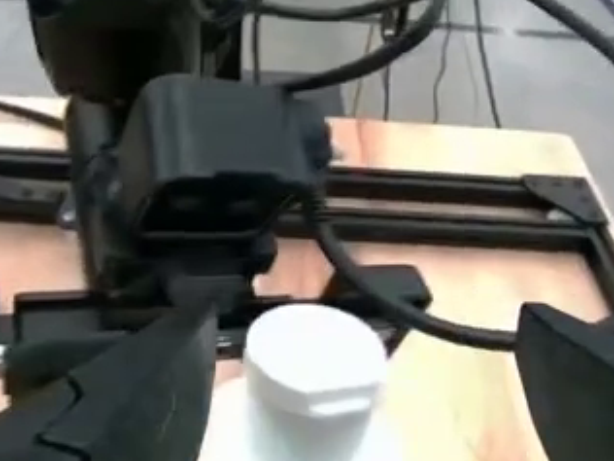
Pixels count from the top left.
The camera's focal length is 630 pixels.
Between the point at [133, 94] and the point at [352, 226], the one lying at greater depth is the point at [352, 226].
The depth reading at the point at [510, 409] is 41.6 cm.
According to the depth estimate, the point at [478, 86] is 245.6 cm from the camera.
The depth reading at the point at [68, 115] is 26.2 cm.
